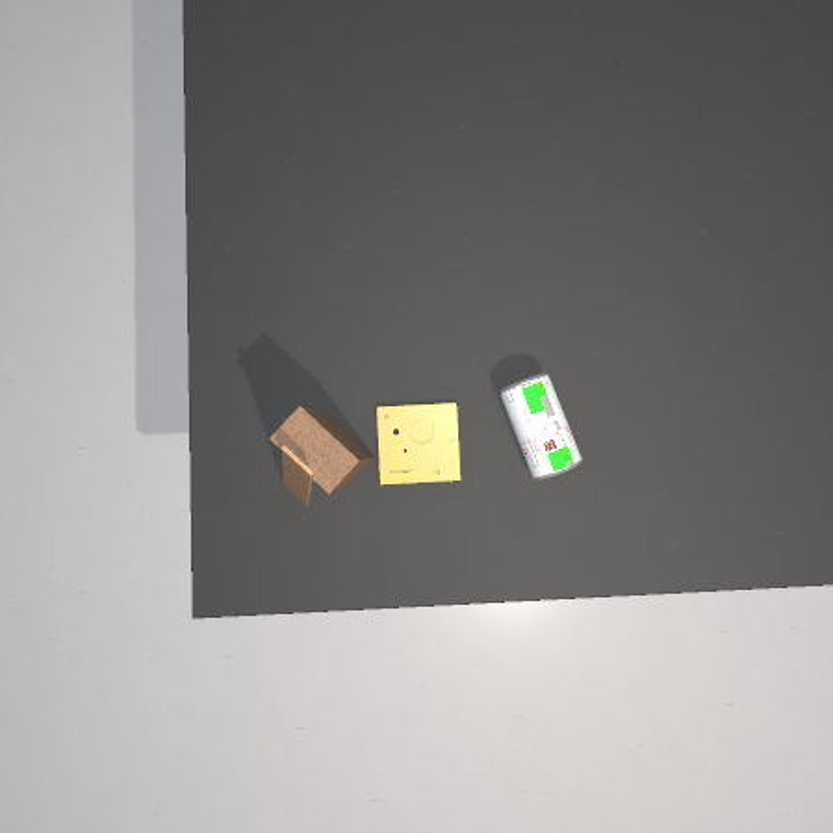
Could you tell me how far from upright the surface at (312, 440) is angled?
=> approximately 90°
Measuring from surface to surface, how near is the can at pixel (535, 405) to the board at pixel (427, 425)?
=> approximately 5.8 centimetres
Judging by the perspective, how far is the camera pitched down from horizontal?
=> approximately 87°
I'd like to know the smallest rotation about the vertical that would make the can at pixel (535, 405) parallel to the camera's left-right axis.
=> approximately 69°
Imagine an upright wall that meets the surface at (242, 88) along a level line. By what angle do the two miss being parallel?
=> approximately 90°
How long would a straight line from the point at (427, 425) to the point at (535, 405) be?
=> approximately 14.6 centimetres
